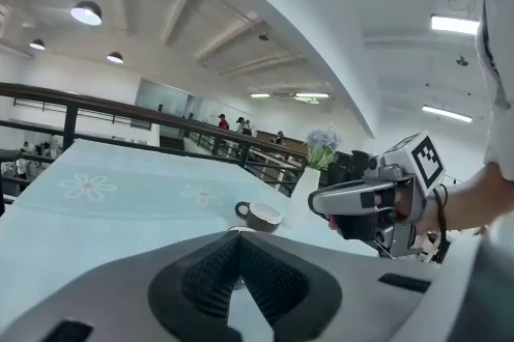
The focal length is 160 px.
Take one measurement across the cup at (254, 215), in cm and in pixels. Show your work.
Actual size ≈ 12.9 cm
Edge pixels: (236, 213), (280, 220)
Size in the image = √((280 − 236)² + (220 − 213)²) = 45 px
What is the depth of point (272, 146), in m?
1.540
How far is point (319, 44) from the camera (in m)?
1.494
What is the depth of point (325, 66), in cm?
172.2
